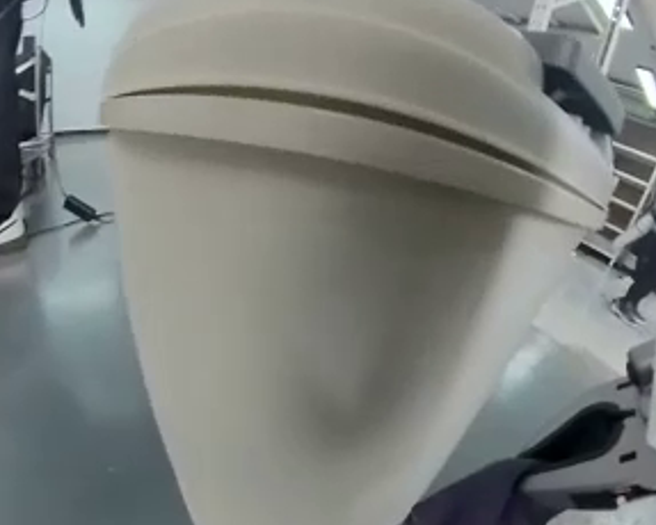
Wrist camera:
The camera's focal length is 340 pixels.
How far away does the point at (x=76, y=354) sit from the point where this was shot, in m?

I'd say 0.523 m.

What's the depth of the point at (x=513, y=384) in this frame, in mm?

641 mm or so.

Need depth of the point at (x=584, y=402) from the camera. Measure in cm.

Somewhere near 19.5 cm.

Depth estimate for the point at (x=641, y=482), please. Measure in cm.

The point at (x=641, y=482) sits about 11.0 cm away.

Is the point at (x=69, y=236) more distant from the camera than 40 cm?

Yep.

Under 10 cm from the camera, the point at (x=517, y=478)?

Nope.

